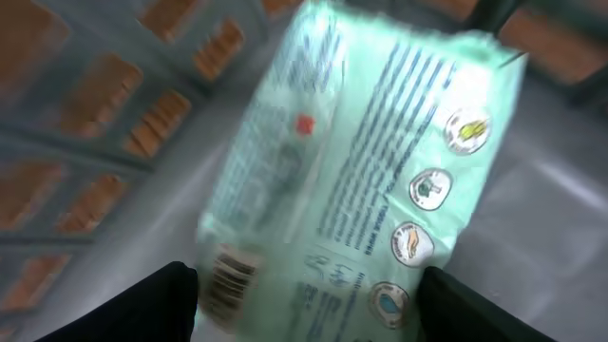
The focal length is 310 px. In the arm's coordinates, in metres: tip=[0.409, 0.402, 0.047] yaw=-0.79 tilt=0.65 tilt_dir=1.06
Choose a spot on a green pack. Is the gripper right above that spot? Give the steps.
Green pack: pixel (340, 208)
Spot straight below the gripper: (302, 281)
Gap right in the picture ≈ 0.013 m
Gap up in the picture ≈ 0.023 m
Picture right, in the arm's axes = (cos(yaw), sin(yaw)) = (cos(-0.79), sin(-0.79)) = (0.704, -0.710)
Picture up, in the arm's axes = (-sin(yaw), cos(yaw)) = (0.710, 0.704)
Move = gap right * picture right + gap up * picture up = 0.013 * (0.704, -0.710) + 0.023 * (0.710, 0.704) = (0.025, 0.007) m
New position = tip + move = (0.409, 0.402) + (0.025, 0.007) = (0.434, 0.409) m
Distance to move = sqrt(0.025^2 + 0.007^2) = 0.026 m
Lined up (within 0.02 m)? 0.026 >= 0.02, so no
